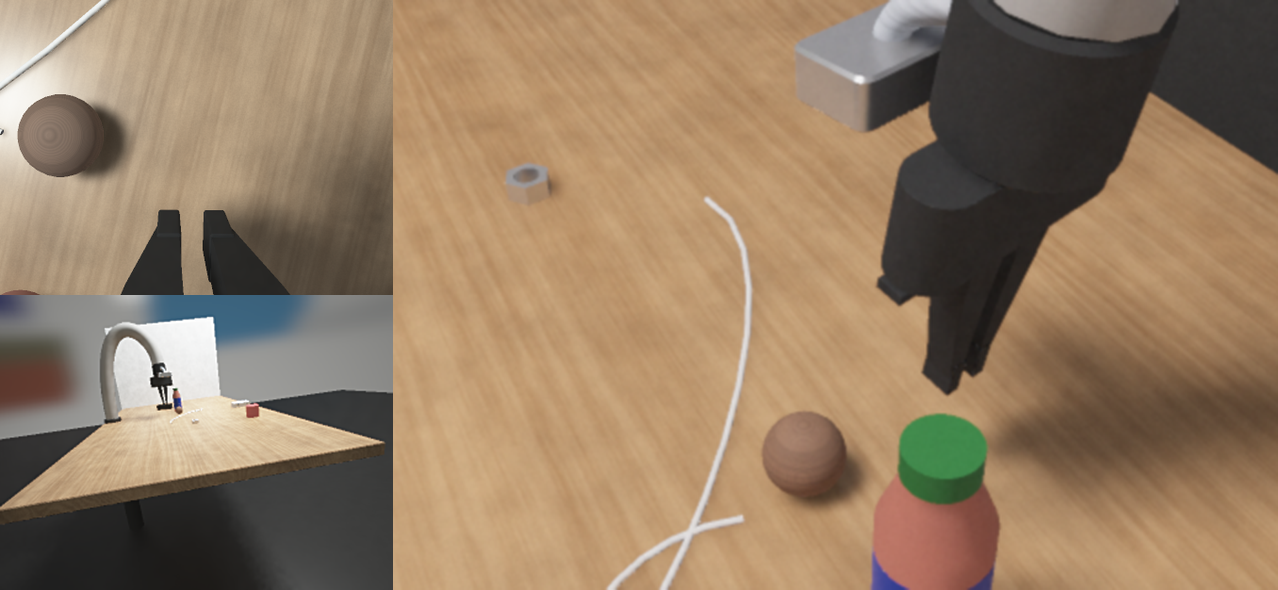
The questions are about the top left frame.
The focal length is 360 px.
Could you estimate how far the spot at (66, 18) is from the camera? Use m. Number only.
0.186

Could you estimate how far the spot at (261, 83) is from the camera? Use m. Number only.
0.197

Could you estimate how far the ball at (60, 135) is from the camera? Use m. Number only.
0.149

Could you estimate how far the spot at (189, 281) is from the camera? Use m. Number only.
0.196

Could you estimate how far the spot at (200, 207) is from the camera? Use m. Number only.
0.195

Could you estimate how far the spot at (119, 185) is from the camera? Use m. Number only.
0.191

